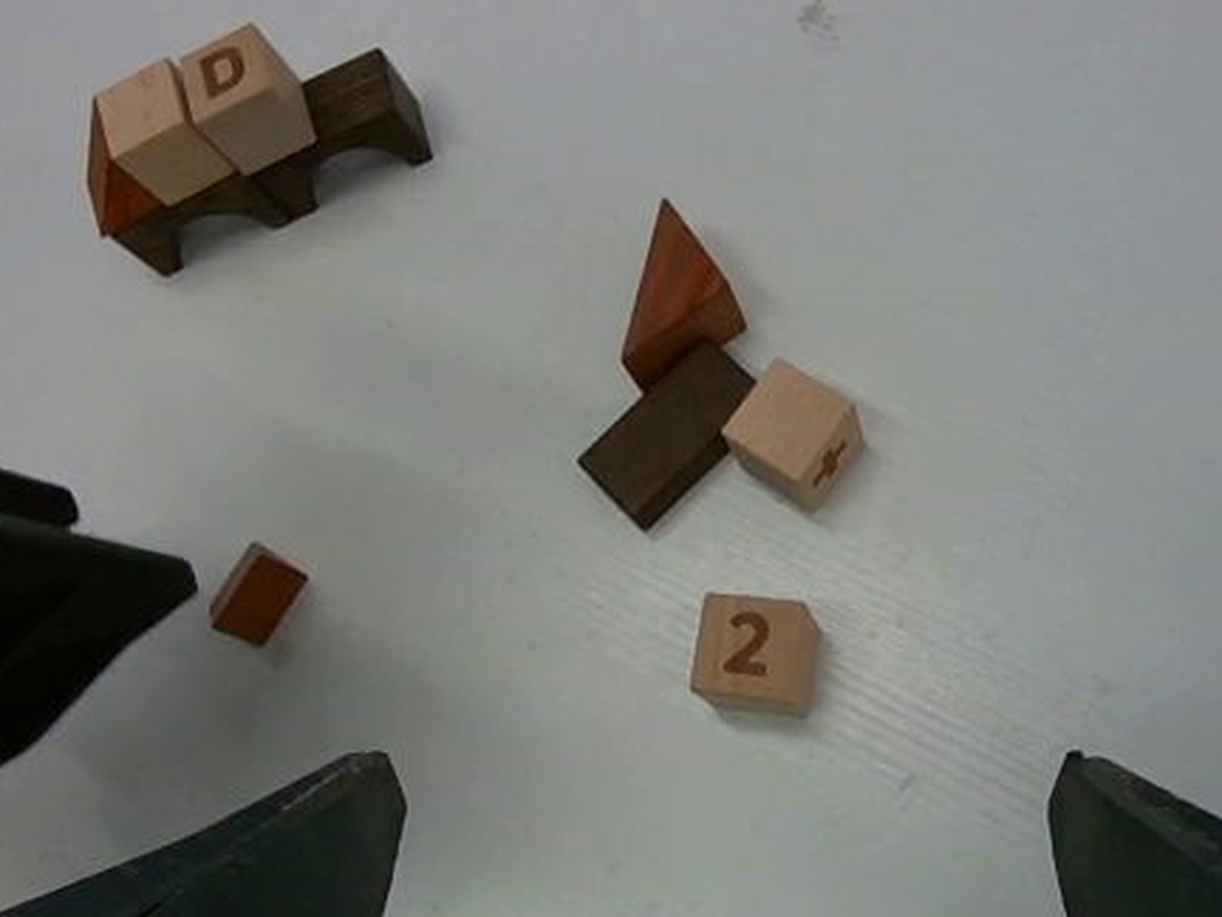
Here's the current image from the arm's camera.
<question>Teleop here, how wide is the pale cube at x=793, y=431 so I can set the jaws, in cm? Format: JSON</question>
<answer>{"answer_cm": 3.7}</answer>
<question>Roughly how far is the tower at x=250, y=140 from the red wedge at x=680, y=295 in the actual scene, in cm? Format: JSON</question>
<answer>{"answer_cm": 16.8}</answer>
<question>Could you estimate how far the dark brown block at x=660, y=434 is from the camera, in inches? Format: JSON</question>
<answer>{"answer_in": 14.0}</answer>
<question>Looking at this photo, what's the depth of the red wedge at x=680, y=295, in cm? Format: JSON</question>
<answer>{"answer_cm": 35.0}</answer>
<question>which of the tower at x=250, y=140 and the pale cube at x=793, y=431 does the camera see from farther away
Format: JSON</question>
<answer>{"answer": "tower"}</answer>
